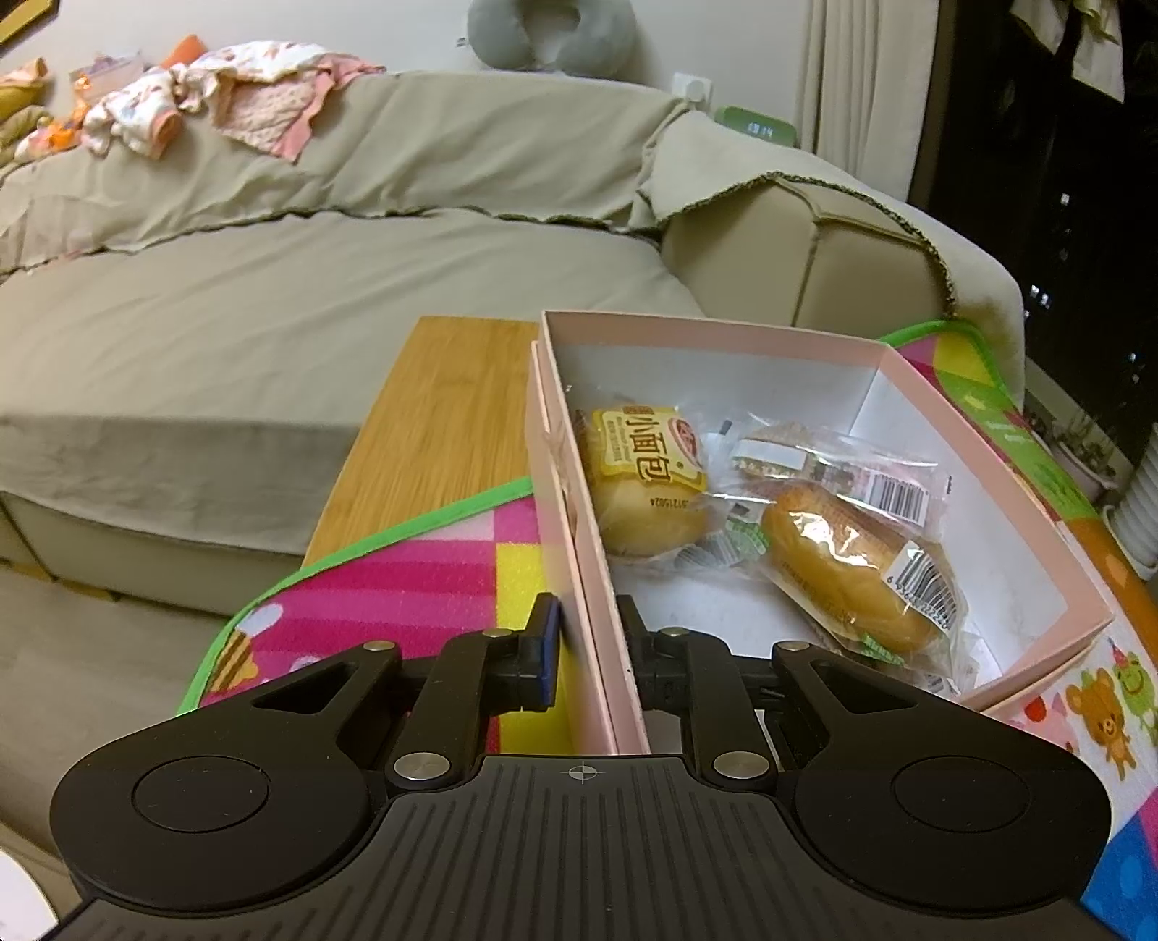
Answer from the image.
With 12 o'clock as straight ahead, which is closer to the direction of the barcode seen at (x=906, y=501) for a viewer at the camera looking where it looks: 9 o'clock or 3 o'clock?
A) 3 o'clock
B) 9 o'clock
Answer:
A
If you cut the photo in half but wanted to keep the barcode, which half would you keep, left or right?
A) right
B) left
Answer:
A
